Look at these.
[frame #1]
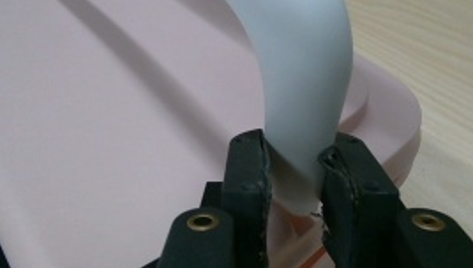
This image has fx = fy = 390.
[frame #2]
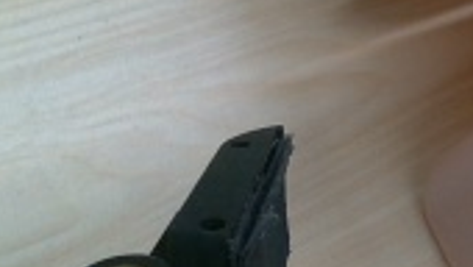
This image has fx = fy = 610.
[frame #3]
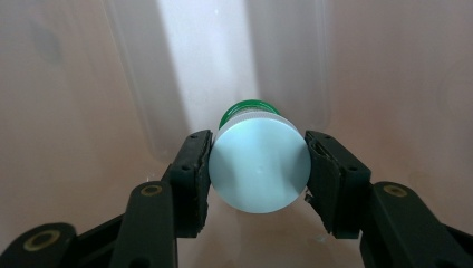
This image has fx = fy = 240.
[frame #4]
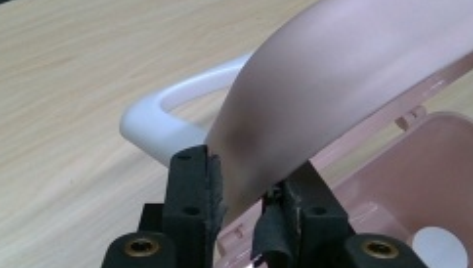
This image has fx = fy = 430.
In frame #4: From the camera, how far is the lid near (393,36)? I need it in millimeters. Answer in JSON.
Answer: {"answer_mm": 82}
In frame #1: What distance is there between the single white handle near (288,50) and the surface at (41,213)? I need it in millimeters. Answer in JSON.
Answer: {"answer_mm": 78}
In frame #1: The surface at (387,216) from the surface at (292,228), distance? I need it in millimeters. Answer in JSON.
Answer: {"answer_mm": 49}
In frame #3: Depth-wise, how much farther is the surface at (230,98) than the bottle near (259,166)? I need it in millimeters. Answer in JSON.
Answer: {"answer_mm": 87}
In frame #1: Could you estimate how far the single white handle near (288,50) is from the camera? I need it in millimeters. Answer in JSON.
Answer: {"answer_mm": 78}
